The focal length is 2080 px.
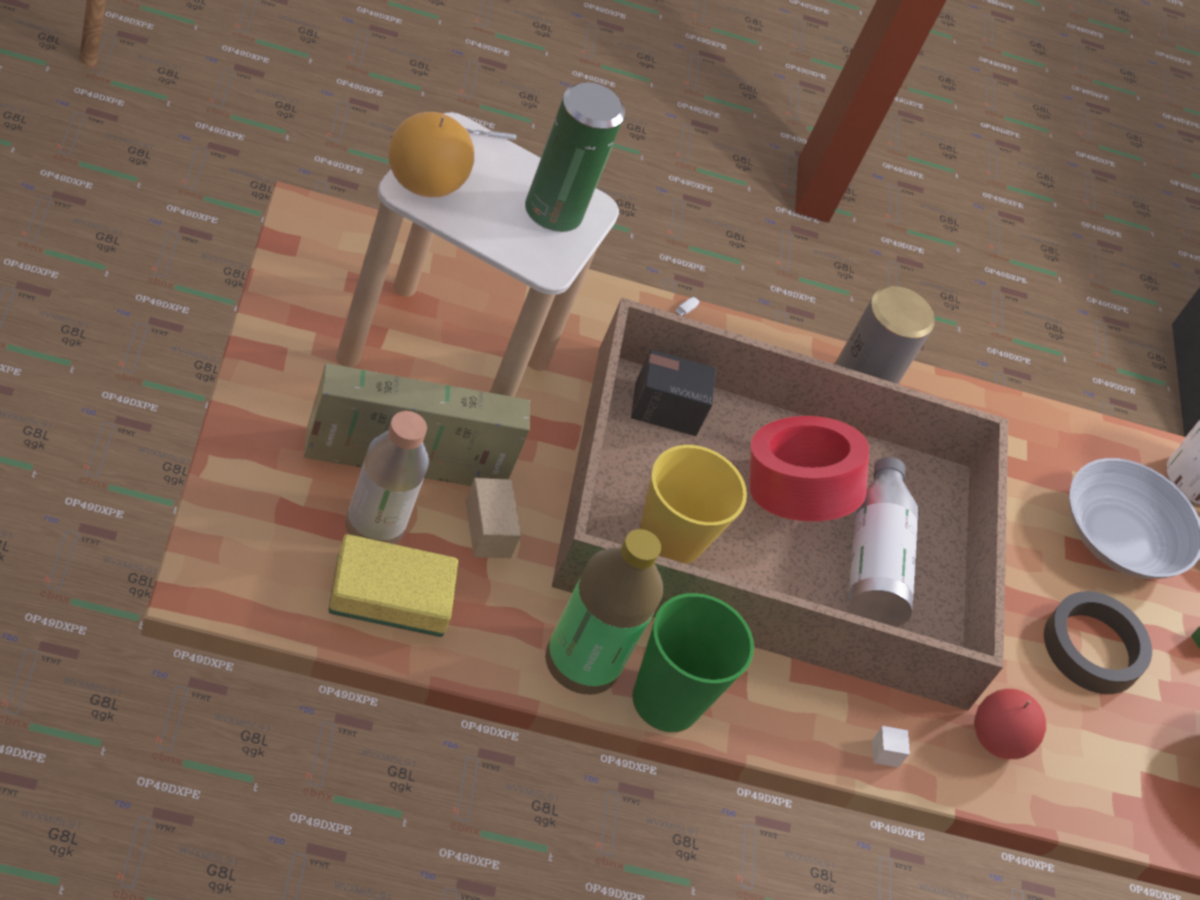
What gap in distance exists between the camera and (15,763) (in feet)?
8.227

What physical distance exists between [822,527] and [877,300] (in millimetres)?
230

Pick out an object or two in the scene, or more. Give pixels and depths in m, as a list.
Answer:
- cube [890, 746]: 1.820 m

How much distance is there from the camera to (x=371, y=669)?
5.727 feet

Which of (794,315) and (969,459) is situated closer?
(969,459)

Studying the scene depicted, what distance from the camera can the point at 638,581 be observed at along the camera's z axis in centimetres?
168.9

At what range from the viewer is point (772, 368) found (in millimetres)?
2023

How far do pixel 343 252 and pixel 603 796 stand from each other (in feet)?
3.197

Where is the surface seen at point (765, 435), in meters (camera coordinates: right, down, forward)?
(0.156, -0.014, 1.967)

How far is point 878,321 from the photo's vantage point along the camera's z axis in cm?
201.2

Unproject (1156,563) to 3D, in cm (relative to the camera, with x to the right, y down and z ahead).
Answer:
(55.4, 11.3, 207.4)

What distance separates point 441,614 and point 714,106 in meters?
2.044

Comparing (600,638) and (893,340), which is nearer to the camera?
(600,638)

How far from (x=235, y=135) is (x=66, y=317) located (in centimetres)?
47.6

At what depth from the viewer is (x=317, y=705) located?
8.778 feet

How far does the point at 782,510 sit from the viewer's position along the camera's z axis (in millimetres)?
1930

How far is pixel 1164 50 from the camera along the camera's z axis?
163.11 inches

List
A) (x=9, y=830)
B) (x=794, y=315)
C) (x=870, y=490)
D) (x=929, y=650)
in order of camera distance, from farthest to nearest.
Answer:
(x=794, y=315), (x=9, y=830), (x=870, y=490), (x=929, y=650)
